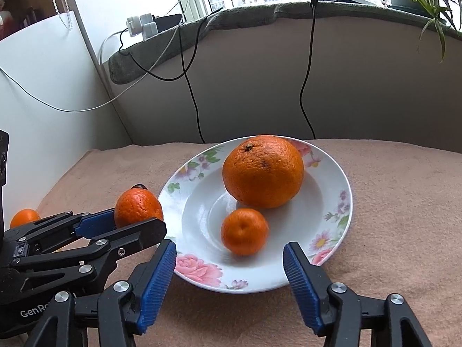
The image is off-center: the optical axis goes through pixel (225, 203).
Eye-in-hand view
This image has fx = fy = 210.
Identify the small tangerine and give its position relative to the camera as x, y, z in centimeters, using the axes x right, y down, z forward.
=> (1.2, 3.0, 15.3)
